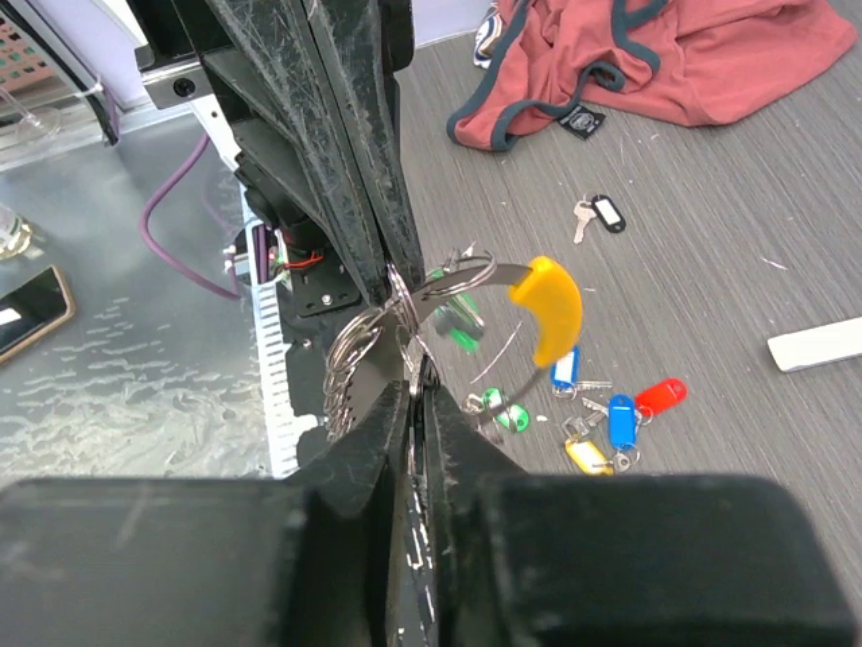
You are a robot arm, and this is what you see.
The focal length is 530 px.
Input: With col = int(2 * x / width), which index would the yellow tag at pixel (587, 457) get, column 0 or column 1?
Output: column 1
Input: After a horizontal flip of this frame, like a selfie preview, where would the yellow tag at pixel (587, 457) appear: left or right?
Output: left
